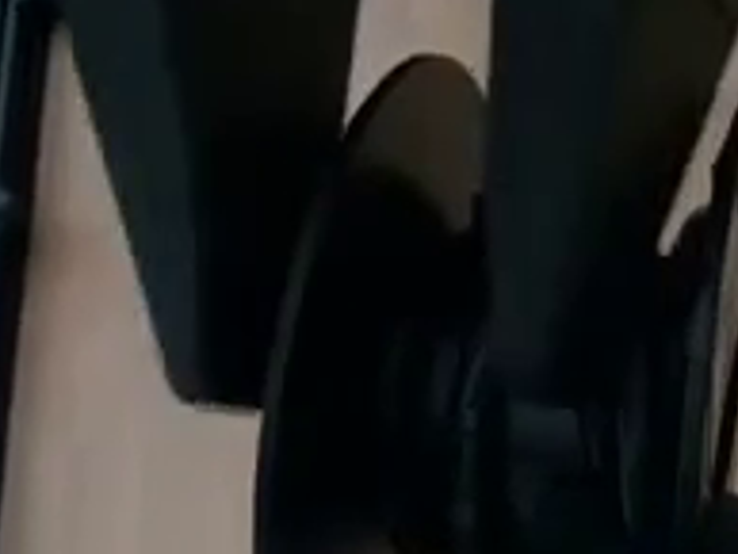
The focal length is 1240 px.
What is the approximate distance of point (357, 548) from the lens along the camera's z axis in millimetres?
125

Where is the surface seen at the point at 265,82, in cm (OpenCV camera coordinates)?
(-0.9, -1.9, 12.4)

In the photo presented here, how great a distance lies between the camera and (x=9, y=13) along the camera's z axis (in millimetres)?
620

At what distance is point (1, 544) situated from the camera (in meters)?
0.507

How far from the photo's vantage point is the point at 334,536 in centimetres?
12.2

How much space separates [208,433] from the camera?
1.492 feet

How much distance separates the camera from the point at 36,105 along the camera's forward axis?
60.3 cm

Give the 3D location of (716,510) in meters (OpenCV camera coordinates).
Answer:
(0.029, 0.019, 0.098)

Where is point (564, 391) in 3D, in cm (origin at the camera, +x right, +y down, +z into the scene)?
(1.8, 1.1, 11.2)

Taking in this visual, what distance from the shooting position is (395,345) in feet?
0.404

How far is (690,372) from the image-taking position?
0.104 metres

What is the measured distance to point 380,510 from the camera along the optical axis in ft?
0.414
